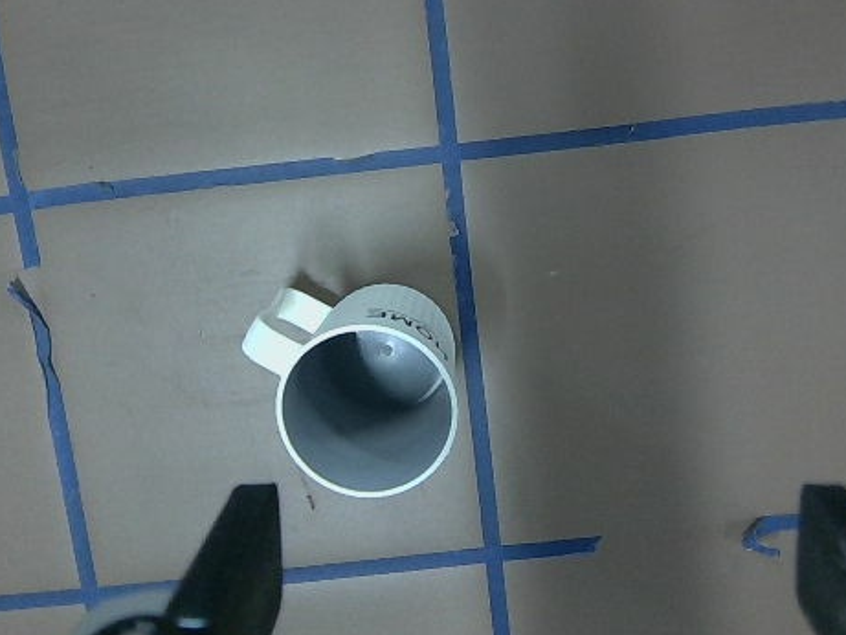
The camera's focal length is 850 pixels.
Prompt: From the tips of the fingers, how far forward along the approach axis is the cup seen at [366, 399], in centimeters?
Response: 28.5 cm

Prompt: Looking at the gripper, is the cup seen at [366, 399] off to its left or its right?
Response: left

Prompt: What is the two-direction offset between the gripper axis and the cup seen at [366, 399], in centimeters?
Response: 6.7 cm left / 7.8 cm down

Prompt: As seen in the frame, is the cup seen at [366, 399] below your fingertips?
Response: no

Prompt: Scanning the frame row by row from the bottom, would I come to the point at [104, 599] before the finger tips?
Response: yes

